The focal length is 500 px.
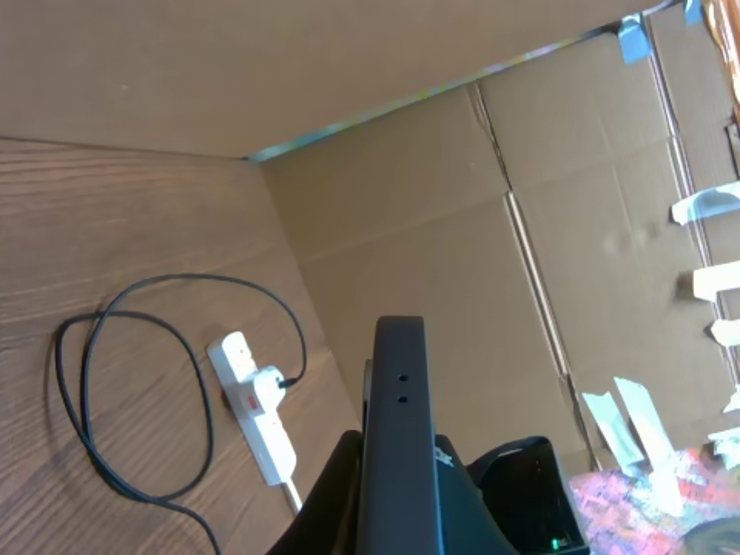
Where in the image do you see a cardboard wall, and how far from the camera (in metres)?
(418,232), 0.963 metres

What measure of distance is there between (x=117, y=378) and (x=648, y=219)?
2.844 ft

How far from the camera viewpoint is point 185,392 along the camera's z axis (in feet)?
1.89

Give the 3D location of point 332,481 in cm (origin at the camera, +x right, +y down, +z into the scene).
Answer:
(-0.5, 2.9, 7.2)

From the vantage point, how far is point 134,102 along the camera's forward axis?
0.49 metres

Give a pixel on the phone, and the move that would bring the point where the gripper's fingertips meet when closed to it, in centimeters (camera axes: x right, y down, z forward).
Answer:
(400, 417), offset (0.0, -1.0, -1.1)

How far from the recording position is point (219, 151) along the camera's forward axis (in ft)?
2.67

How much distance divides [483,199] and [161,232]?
562 mm

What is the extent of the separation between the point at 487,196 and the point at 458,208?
5.9 cm

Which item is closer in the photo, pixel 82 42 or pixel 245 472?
pixel 82 42

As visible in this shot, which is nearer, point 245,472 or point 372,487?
point 372,487

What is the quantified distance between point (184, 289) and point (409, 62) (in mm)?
424

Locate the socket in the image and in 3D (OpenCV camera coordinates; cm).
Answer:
(256, 407), at (-13.9, 16.1, 62.8)

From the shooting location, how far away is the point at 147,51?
1.328 feet

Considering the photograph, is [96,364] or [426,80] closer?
[96,364]

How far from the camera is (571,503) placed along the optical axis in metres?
0.26

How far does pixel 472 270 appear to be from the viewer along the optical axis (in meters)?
0.96

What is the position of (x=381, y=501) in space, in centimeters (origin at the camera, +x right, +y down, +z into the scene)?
(0.2, 3.0, 6.8)

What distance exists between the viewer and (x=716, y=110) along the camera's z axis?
0.82m

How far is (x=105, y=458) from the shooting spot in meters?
0.45
